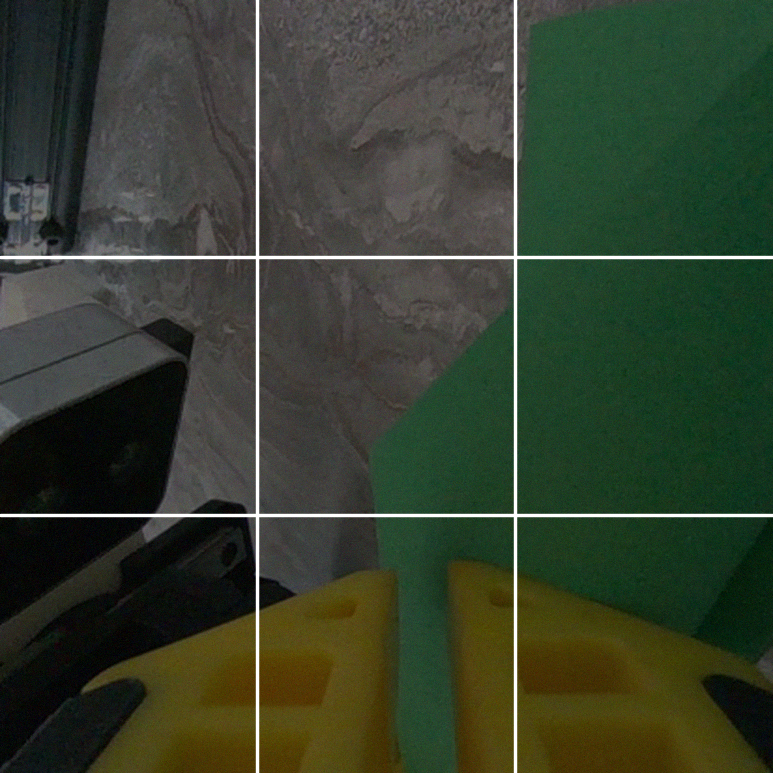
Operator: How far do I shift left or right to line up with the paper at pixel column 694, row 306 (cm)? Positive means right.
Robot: +3
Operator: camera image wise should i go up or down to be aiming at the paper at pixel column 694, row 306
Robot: up
